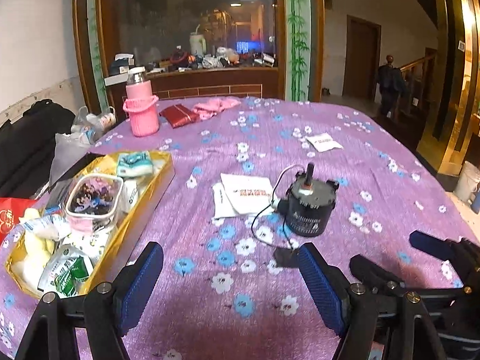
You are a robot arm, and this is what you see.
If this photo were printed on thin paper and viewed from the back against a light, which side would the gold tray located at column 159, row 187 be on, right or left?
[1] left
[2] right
2
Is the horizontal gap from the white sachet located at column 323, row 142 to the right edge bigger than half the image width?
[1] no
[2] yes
1
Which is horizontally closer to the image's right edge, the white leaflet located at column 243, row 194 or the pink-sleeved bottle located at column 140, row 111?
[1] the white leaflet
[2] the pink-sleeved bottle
1
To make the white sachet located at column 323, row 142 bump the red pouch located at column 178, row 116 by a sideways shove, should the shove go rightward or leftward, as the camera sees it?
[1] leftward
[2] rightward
1
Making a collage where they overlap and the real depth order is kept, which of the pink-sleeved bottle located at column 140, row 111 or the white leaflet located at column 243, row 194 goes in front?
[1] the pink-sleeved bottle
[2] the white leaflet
2
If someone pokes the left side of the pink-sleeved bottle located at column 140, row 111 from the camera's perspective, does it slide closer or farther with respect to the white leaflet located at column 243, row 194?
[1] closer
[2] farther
1
